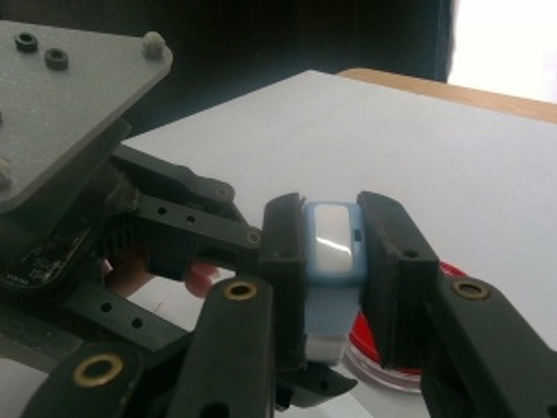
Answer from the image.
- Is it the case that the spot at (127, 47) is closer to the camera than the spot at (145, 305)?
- Yes.
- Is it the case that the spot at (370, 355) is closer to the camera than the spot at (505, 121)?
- Yes.
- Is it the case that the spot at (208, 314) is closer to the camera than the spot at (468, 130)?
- Yes.
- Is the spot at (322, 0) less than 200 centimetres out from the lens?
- Yes.
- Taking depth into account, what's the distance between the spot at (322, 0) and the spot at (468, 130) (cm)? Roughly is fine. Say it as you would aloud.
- One hundred three centimetres.
